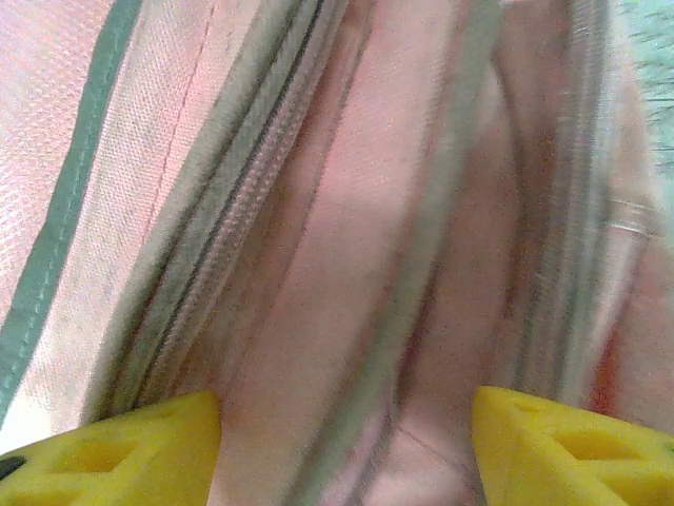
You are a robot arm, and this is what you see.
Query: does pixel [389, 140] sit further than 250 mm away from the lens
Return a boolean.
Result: False
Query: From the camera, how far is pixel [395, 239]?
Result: Approx. 102 mm.
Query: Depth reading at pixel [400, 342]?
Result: Approx. 103 mm.
